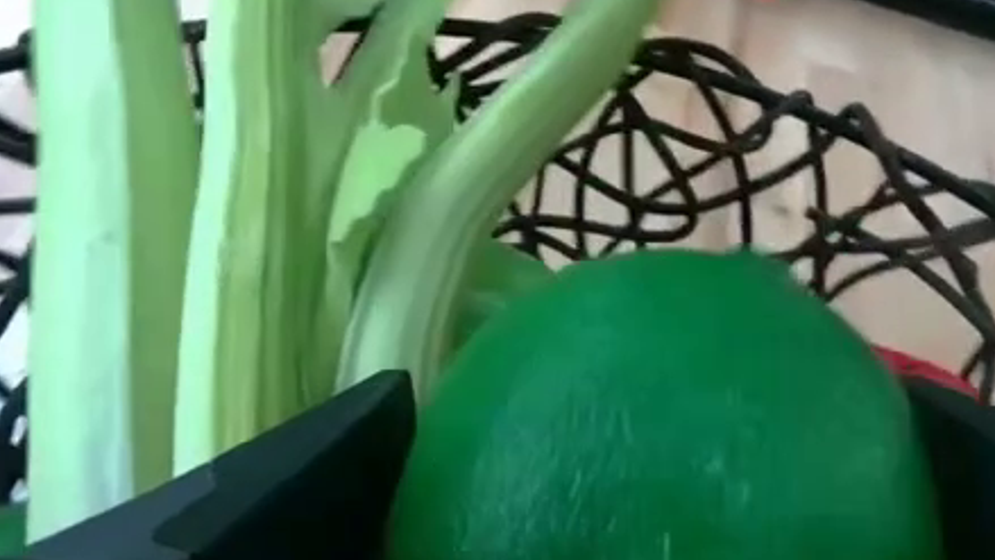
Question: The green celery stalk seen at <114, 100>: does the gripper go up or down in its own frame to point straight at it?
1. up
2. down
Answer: 1.

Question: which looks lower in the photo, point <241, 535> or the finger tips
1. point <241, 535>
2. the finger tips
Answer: 1.

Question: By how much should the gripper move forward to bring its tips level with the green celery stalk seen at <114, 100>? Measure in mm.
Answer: 11 mm.

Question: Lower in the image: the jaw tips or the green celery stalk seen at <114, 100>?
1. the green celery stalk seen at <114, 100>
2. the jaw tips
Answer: 2.

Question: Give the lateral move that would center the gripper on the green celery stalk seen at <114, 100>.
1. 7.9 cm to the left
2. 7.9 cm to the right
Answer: 1.

